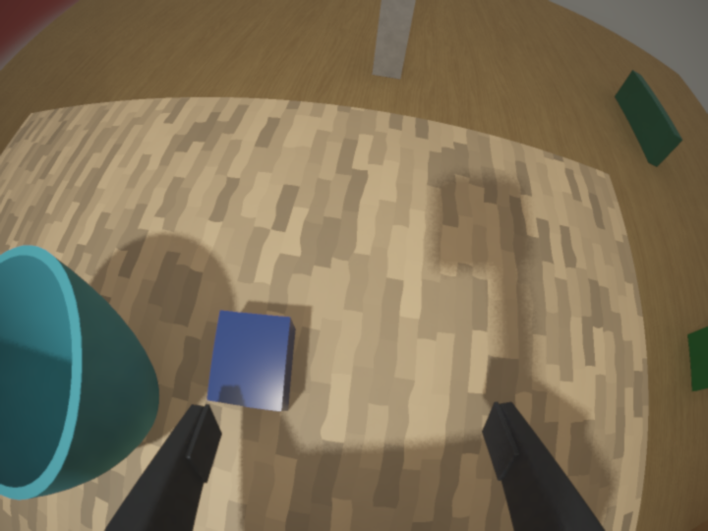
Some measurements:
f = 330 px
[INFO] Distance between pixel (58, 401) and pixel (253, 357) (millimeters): 117
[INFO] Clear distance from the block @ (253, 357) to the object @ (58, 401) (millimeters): 25
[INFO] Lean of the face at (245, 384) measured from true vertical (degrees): 90
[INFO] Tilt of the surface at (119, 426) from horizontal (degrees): 83
